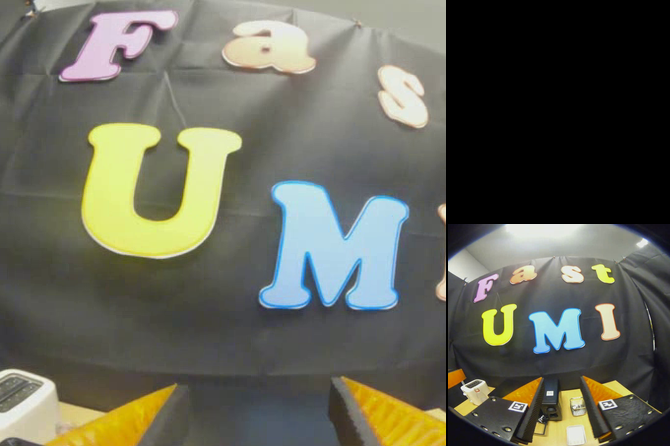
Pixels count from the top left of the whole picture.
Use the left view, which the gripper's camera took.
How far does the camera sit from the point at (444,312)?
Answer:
It's 66.5cm away.
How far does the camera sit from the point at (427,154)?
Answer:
It's 70.9cm away.
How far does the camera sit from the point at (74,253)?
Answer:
It's 64.1cm away.
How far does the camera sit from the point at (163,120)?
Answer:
It's 70.1cm away.
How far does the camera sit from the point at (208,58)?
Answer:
It's 72.5cm away.
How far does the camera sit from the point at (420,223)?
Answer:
It's 69.5cm away.
